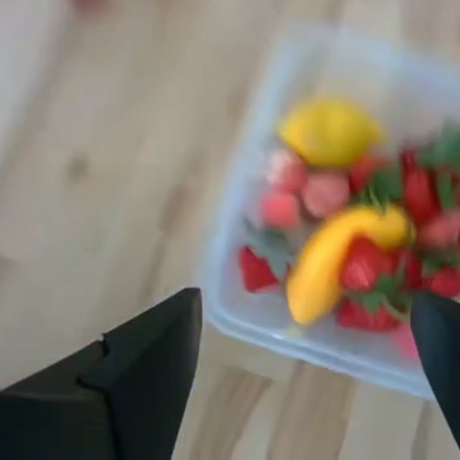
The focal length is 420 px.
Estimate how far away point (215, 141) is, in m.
0.272
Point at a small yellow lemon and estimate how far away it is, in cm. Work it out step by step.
Location: (330, 130)
Edge pixels: (299, 103), (359, 158)
Apparent span = √((359 − 299)² + (158 − 103)²) = 81 px
Actual span ≈ 4.9 cm
Depth = focal length × actual span / apparent span = 420 × 4.9 / 81 = 25.4 cm
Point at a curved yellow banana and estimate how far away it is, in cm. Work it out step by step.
Location: (337, 256)
Edge pixels: (288, 302), (391, 208)
Apparent span = √((391 − 288)² + (302 − 208)²) = 139 px
Actual span ≈ 8.1 cm
Depth = focal length × actual span / apparent span = 420 × 8.1 / 139 = 24.5 cm
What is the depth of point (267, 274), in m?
0.245
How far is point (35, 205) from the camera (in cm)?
25.3
